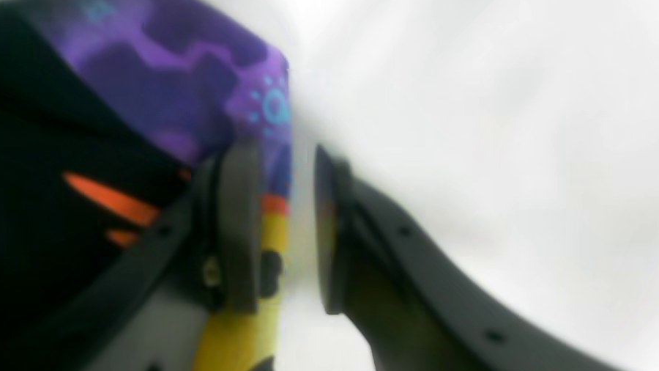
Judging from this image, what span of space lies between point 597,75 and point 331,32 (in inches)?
3.62

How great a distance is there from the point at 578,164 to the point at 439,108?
0.05 m

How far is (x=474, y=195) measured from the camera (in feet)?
0.49

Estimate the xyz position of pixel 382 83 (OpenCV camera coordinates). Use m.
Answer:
(0.018, -0.036, 0.146)

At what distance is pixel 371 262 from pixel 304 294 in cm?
7.2

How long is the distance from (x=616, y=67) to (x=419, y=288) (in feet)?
0.42

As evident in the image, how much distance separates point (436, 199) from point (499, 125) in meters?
0.03

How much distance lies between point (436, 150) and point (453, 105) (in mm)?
17

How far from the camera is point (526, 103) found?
148mm

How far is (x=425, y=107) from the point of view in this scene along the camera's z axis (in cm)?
14.7

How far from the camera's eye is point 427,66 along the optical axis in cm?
14.6

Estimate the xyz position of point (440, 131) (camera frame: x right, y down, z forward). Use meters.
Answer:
(0.039, -0.019, 0.147)

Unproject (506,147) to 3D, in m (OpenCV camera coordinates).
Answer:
(0.061, -0.013, 0.148)

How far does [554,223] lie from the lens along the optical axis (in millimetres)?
150

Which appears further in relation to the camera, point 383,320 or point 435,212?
point 435,212

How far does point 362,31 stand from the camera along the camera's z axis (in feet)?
0.47

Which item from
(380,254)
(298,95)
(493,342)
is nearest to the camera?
(493,342)

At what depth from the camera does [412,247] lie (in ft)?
0.26

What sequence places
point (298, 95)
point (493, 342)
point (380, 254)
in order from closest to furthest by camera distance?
point (493, 342)
point (380, 254)
point (298, 95)

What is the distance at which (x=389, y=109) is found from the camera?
14.6cm

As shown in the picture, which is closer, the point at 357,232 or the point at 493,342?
the point at 493,342

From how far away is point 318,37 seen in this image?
0.14 meters

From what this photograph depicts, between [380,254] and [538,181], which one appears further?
[538,181]
